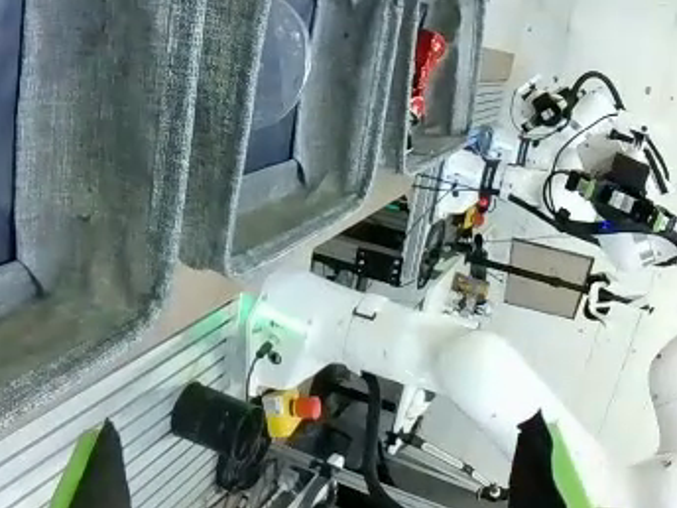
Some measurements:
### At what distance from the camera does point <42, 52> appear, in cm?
Point <42, 52> sits about 34.1cm away.

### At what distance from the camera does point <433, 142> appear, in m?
The depth is 0.965m.

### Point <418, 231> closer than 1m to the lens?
Nope.

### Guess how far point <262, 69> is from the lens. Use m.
That's 0.458m.

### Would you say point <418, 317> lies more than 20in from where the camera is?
Yep.

